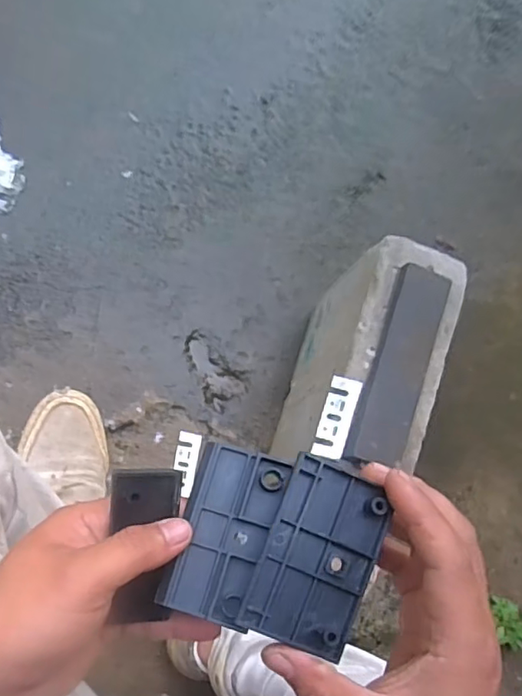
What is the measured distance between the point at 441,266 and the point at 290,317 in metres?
0.219

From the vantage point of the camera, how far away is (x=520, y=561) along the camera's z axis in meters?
0.793

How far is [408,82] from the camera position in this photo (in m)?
0.948

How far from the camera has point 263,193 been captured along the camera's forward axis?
2.778 ft

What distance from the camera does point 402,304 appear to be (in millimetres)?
615

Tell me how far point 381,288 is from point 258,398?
8.72 inches

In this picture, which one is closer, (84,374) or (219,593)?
(219,593)

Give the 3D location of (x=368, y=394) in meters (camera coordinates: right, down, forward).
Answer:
(0.099, 0.053, 0.577)

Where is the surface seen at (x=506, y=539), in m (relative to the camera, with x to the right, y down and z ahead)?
(0.334, 0.274, 0.802)

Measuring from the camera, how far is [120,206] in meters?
0.789

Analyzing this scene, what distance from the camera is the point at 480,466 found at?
0.827 metres

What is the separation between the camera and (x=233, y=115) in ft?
2.825

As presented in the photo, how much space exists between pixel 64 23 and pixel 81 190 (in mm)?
213

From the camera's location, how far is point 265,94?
34.78 inches

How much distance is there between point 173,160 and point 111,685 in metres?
0.685

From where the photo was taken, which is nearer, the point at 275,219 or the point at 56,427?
the point at 56,427

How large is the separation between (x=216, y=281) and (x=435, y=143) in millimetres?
370

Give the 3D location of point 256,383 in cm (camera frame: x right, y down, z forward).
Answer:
(-1.1, 5.6, 77.1)

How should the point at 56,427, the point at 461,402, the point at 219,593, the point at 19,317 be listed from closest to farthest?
1. the point at 219,593
2. the point at 56,427
3. the point at 19,317
4. the point at 461,402

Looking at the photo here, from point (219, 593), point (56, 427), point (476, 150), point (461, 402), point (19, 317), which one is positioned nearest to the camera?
point (219, 593)

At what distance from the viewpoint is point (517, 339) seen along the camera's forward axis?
879 millimetres

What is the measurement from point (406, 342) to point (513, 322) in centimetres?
34.7

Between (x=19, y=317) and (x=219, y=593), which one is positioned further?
(x=19, y=317)
